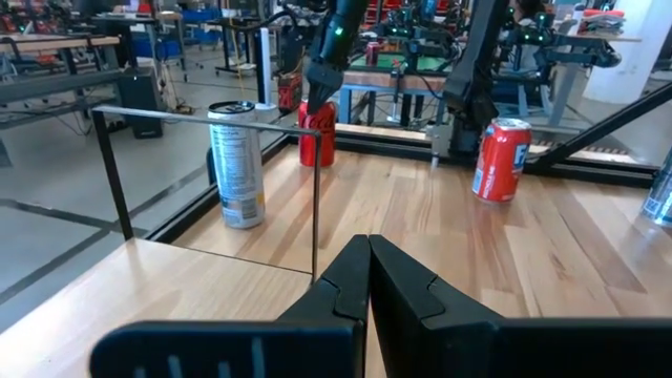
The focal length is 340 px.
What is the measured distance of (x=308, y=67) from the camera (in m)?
0.47

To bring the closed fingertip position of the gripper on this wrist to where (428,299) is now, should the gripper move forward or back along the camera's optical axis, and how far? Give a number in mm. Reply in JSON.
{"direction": "back", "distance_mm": 45}

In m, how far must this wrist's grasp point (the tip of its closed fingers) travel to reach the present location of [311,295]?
0.04

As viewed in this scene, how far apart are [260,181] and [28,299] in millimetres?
1649

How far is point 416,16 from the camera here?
164.4 centimetres

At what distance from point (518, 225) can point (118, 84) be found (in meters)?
3.63

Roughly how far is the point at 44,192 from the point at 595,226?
9.670 feet

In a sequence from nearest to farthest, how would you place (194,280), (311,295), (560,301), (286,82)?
(311,295), (194,280), (560,301), (286,82)

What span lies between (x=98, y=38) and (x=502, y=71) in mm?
3447

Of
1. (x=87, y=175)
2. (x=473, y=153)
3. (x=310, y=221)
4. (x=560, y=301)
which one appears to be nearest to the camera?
(x=560, y=301)

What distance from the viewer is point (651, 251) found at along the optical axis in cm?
43.2

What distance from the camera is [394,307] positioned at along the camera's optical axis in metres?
0.07

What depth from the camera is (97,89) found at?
3.60 meters

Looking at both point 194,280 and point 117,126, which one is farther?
point 117,126

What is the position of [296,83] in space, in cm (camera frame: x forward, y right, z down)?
(365.9, -44.8, -116.8)

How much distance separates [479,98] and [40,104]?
4142 mm

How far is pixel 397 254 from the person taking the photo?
8.8cm

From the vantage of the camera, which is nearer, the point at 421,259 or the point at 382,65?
the point at 421,259

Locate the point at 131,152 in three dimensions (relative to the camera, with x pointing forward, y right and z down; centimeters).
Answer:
(292.6, -178.9, -34.0)

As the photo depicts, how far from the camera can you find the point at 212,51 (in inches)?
203.87

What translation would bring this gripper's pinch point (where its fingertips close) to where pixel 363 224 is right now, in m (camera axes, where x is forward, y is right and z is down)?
(0.362, 0.025, 0.025)

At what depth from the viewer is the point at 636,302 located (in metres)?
0.35

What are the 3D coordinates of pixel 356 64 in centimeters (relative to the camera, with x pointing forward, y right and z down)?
(192.4, 10.3, -72.2)

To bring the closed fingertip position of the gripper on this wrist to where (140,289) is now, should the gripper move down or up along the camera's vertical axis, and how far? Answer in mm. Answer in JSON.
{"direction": "down", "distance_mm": 64}

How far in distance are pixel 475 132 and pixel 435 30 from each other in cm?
120.5

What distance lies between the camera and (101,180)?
244.7 cm

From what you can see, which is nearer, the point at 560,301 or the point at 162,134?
the point at 560,301
